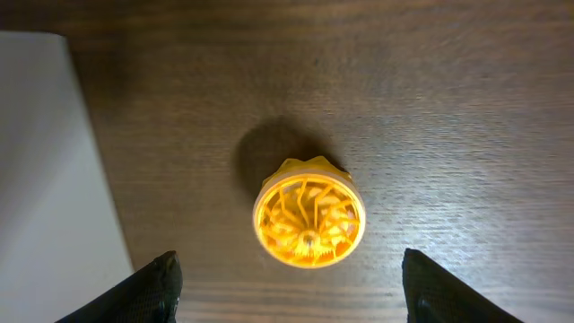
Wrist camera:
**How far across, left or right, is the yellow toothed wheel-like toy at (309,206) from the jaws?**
0.011 metres right

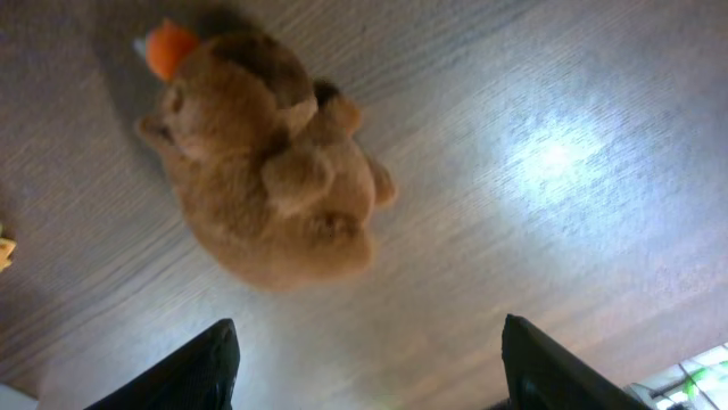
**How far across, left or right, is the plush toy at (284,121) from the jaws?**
0.030 metres left

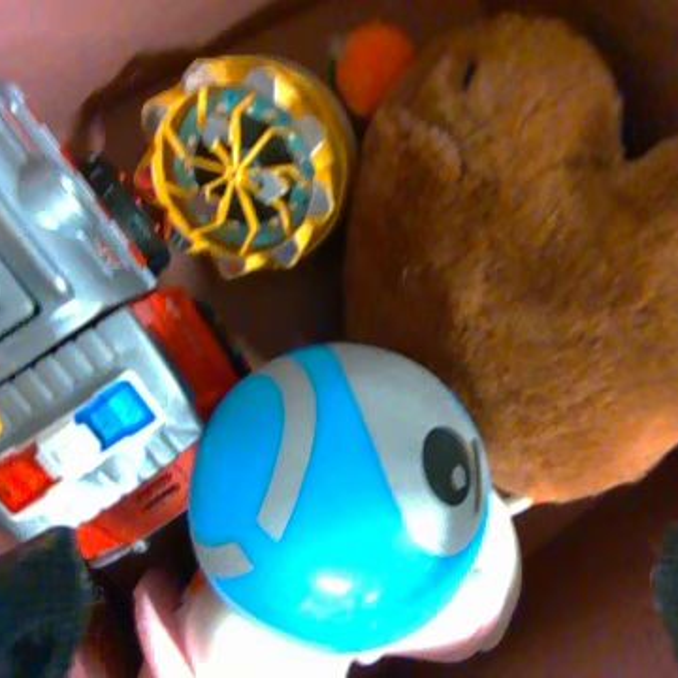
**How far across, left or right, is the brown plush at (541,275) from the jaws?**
0.035 metres right

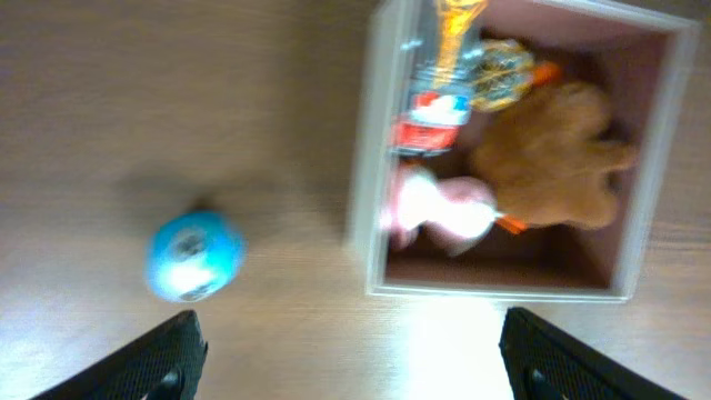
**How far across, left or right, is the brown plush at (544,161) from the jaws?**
0.131 metres right

